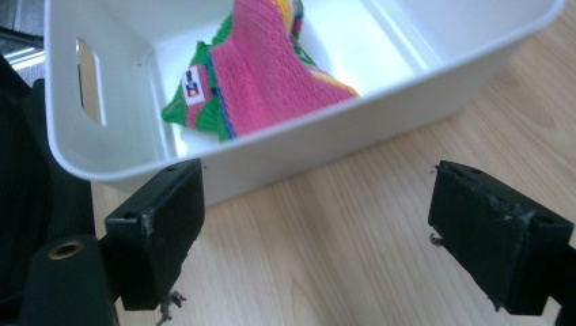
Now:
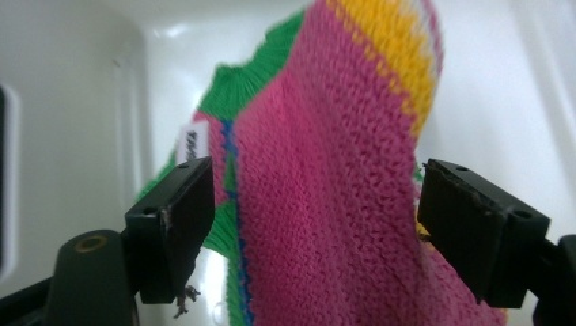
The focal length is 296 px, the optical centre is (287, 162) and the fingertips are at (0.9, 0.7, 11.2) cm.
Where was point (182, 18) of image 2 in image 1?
[176, 34]
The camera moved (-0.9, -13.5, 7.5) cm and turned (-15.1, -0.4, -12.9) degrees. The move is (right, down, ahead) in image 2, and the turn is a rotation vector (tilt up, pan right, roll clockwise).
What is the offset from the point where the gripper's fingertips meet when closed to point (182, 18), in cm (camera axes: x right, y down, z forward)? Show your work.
Same point in image 1: (176, 34)
Lens distortion: small
With the camera's turn undone = (176, 34) rotated by (15.1, 0.4, 12.9) degrees = (205, -100)
Disparity in y = -100 - 18 = -118 px
Pixels from centre = -100 - 162 = -262 px
Depth = (focal length × move down - pixels from centre × move ahead) / disparity = (296 × (-13.5) - (-262) × 7.5) / (-118) = (-3996 - (-1965)) / (-118) = -2031 / (-118) = 17.2 cm
Right of the camera = (x - centre x) × depth / focal length = (182 - 287) × 17.2 / 296 = -6.1 cm
Down from the camera = (y - centre y) × depth / focal length = (18 - 162) × 17.2 / 296 = -8.4 cm
Offset = (right, down, depth) - fingertips = (-6.1, -8.4, 17.2) - (0.9, 0.7, 11.2) = (-7.0, -9.1, 6.0) cm
Would closing now pinch that exact spot? no
